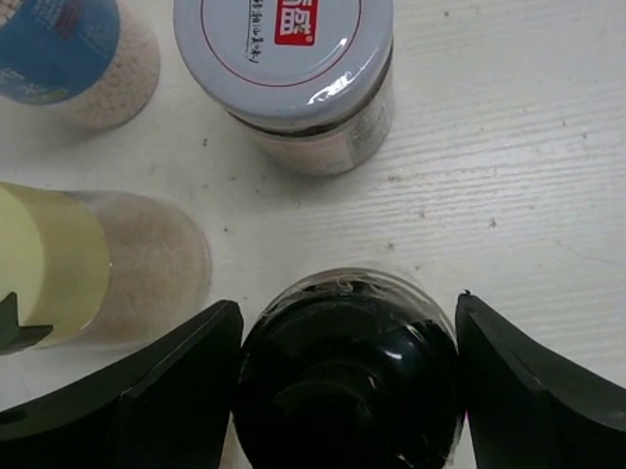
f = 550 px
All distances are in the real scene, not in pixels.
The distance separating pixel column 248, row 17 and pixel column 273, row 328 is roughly 8.5 centimeters.
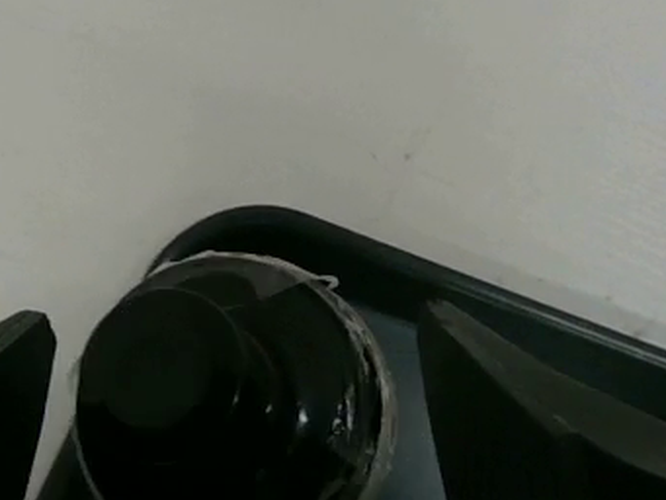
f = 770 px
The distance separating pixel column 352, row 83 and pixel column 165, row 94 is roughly 6.9 centimeters.
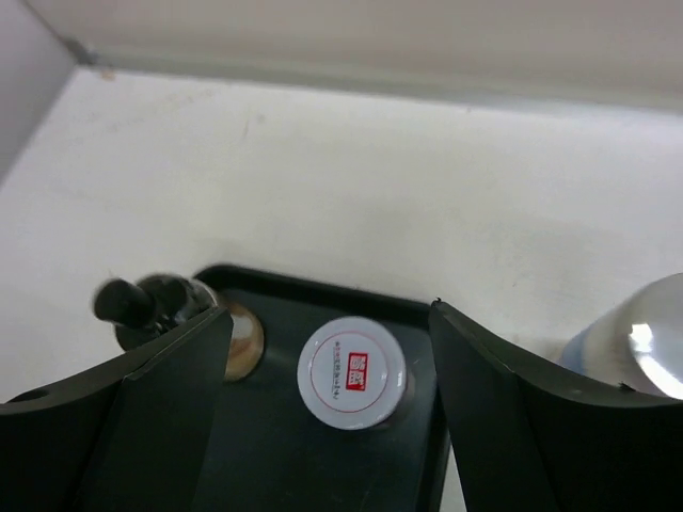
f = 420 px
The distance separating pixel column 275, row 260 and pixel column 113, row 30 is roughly 41.5 centimeters.
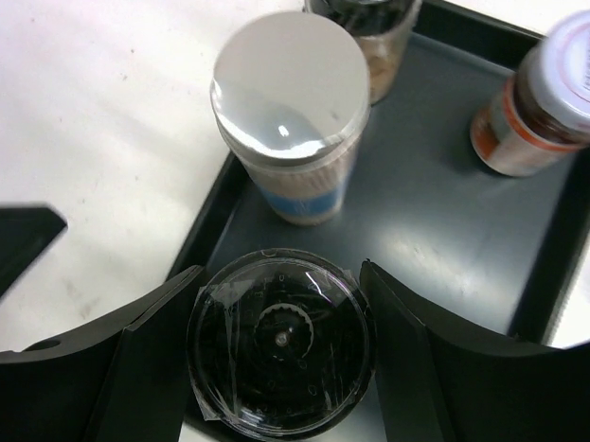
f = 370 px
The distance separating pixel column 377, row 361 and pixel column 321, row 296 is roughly 2.8 centimeters.
